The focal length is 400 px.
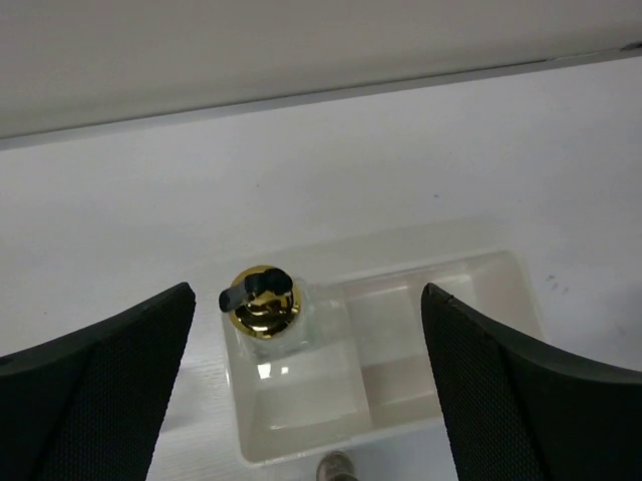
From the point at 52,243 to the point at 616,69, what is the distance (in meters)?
0.789

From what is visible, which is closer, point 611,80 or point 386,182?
point 386,182

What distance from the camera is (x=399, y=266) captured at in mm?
466

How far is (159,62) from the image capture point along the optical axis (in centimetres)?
42.6

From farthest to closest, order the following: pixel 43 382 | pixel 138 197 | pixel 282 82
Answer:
pixel 282 82
pixel 138 197
pixel 43 382

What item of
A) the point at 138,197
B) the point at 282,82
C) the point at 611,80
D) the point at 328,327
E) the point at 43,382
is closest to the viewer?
the point at 43,382

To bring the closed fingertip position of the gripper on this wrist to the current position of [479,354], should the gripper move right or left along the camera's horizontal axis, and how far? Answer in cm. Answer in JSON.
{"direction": "right", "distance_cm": 4.3}

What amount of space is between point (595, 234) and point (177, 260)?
514mm

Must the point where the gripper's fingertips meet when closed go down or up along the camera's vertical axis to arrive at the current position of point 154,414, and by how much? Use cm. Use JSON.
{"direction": "down", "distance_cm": 3.3}

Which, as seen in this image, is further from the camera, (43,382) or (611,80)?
(611,80)

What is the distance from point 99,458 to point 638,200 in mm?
636

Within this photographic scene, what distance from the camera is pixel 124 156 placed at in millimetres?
484

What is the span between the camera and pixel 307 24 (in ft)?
1.370

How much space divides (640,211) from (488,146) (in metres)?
0.213

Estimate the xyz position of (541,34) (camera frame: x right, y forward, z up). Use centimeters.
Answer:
(29.4, 52.0, 28.0)

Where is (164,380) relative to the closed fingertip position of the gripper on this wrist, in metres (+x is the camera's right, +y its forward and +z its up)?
(-0.042, -0.028, -0.025)

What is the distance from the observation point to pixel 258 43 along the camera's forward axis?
0.430 meters

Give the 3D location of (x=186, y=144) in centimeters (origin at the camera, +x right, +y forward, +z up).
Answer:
(-16.9, 49.3, 12.5)

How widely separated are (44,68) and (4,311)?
26.3cm

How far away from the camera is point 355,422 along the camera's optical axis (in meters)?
0.411

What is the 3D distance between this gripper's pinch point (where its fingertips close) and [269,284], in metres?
0.014

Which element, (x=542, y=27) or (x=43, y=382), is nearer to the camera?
(x=43, y=382)

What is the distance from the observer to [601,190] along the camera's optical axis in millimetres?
510

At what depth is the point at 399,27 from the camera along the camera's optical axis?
0.452m

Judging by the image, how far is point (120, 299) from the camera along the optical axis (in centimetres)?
43.7

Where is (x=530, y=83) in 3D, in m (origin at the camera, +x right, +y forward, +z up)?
(0.295, 0.550, 0.227)

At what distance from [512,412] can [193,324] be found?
40.5cm
